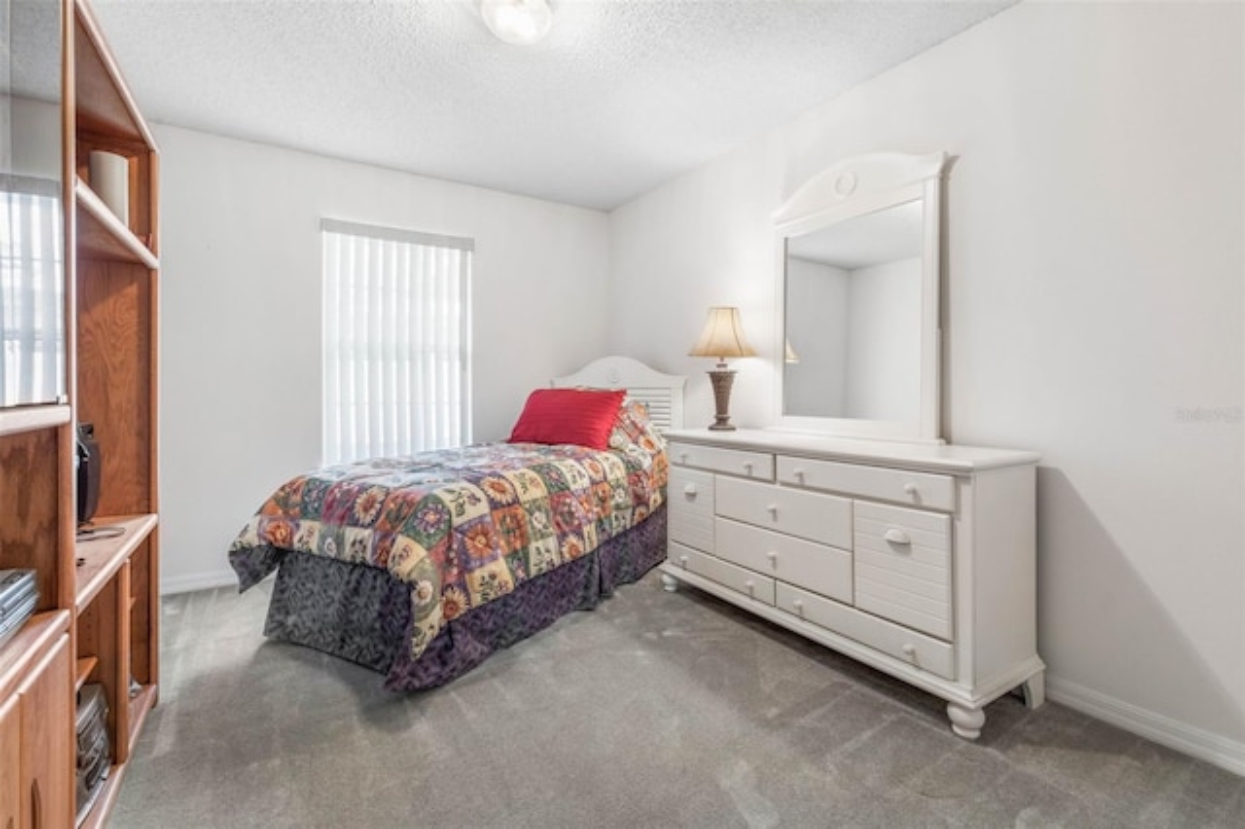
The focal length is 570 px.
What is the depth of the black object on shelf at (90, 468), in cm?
151.8
